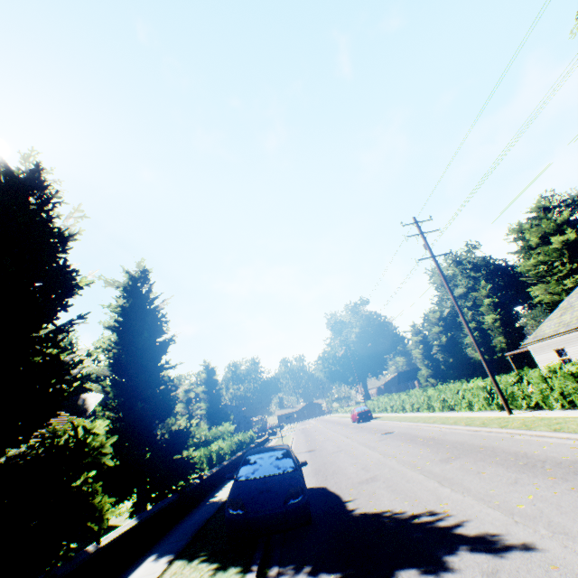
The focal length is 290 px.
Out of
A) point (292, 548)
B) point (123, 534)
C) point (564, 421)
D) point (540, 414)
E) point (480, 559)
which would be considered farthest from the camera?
point (540, 414)

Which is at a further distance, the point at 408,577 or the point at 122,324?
the point at 122,324

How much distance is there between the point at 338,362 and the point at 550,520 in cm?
5829

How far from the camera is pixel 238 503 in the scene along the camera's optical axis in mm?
6488

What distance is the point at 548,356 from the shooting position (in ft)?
74.2

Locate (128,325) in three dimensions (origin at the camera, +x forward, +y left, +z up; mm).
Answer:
(12688, 7038, -1606)

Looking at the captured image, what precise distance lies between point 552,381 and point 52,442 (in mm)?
16858

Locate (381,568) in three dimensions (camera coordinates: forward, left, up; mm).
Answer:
(4355, -1395, -4213)

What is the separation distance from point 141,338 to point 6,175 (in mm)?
6965

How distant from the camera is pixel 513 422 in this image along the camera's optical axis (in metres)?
12.0

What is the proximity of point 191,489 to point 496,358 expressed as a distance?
172 ft

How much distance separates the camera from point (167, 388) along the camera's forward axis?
41.6ft

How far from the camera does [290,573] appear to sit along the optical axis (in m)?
4.89

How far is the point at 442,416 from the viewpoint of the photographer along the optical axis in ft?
63.2

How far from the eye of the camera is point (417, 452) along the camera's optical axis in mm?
11383

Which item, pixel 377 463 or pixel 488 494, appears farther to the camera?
pixel 377 463

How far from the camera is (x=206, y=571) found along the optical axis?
544 centimetres

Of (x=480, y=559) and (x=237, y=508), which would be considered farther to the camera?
(x=237, y=508)

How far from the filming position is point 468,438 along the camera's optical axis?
11.6 metres

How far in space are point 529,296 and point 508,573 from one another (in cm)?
7912

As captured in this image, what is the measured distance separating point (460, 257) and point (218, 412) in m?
56.8

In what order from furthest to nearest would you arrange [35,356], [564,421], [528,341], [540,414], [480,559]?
[528,341], [540,414], [564,421], [35,356], [480,559]

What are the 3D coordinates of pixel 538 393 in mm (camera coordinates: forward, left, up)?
(12742, -11010, -4599)
